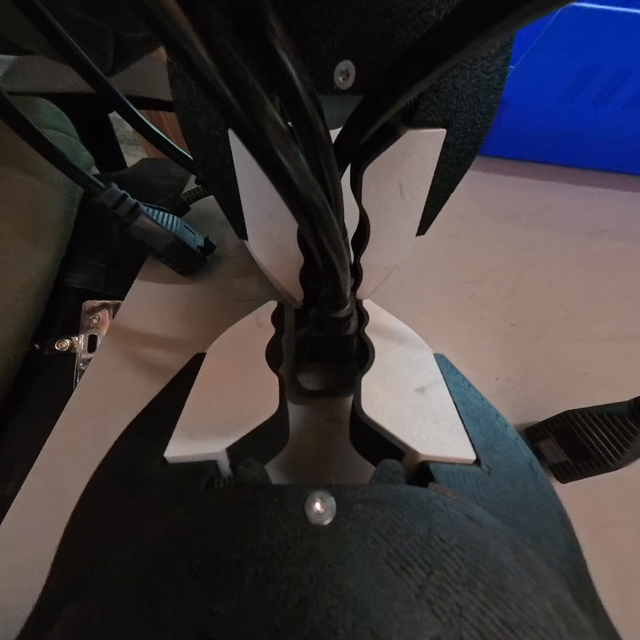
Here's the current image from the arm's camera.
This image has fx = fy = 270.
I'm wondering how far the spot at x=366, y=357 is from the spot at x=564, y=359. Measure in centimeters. They're about 16.4 centimeters apart.
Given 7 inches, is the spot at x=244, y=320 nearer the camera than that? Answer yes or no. yes
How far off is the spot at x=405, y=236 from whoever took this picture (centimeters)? Looks like 11.5 centimeters.
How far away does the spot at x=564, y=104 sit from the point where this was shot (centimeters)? Maybe 21.7 centimeters.
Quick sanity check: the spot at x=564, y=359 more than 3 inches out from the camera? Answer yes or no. yes
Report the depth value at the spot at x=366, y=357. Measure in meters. I'd say 0.099 meters.
